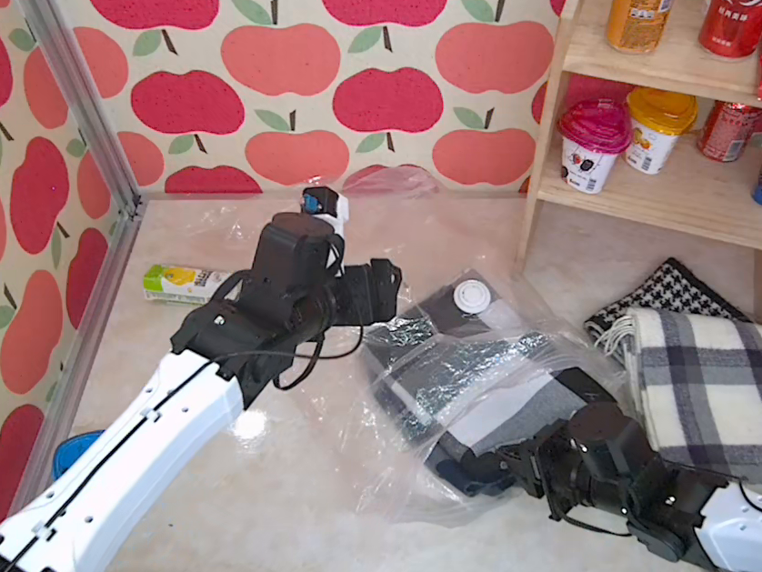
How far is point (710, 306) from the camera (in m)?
1.026
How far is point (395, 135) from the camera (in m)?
1.178
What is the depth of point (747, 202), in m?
0.937
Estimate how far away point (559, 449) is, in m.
0.764
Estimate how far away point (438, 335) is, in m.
0.919
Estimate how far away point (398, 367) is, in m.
0.886
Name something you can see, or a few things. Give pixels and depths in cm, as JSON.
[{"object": "pink lid cup", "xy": [592, 131], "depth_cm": 86.8}, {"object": "red can lower shelf", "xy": [725, 131], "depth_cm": 93.0}, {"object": "yellow lid cup", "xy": [657, 117], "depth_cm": 89.5}]
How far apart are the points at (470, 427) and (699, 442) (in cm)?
28.8
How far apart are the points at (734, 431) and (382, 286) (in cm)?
50.5
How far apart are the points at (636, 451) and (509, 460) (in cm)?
19.2
